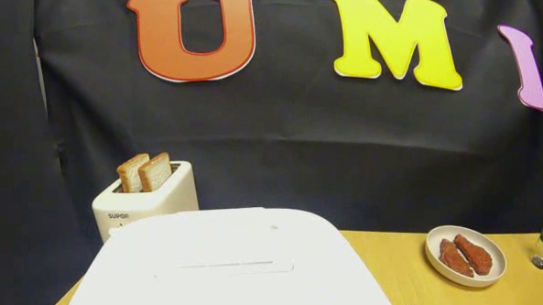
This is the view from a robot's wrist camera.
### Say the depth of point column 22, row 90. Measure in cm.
Approx. 50.3 cm

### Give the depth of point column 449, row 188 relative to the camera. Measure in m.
Approx. 0.680 m

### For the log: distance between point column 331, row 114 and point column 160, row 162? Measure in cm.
Approx. 40.5 cm

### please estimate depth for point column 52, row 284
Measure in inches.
Approx. 21.4 in

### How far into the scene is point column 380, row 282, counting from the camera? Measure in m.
Approx. 0.429 m

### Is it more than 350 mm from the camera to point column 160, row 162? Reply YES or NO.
YES

